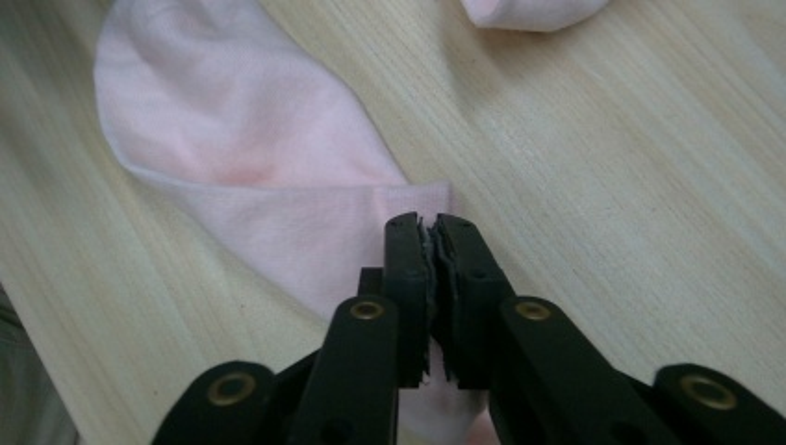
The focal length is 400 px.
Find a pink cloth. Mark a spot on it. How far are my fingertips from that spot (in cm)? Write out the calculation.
Where the fingertips would meet: pixel (424, 245), depth ≈ 11.2 cm
Pink cloth: pixel (238, 127), depth ≈ 12.7 cm
Forward = object depth - fingertip depth = 12.7 - 11.2 = 1.5 cm
Right of the fingertips ≈ -5.8 cm
Down from the fingertips ≈ -3.7 cm
Total distance = √(forward² + right² + down²) = √(1.5² + (-5.8)² + (-3.7)²) = 7.0 cm
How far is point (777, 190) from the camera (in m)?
0.119
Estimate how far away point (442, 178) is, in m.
0.125
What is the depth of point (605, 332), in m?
0.115
